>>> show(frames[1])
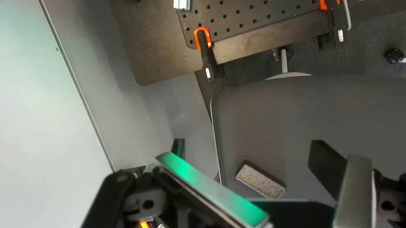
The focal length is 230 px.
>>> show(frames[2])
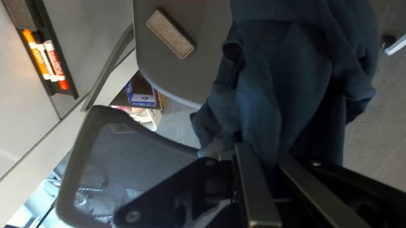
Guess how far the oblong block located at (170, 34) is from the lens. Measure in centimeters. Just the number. 58.2
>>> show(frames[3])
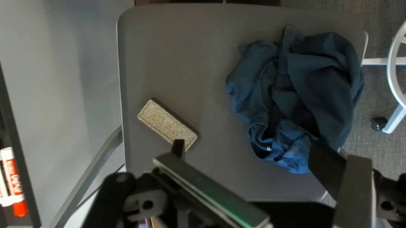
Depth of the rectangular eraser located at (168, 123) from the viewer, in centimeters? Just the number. 48.8
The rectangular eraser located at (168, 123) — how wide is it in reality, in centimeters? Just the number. 5.5
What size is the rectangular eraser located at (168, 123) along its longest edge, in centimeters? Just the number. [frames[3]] 13.0
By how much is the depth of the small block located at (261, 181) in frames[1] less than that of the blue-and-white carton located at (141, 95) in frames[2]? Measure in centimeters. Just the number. 89.0
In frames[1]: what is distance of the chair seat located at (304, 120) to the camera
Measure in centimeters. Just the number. 56.9
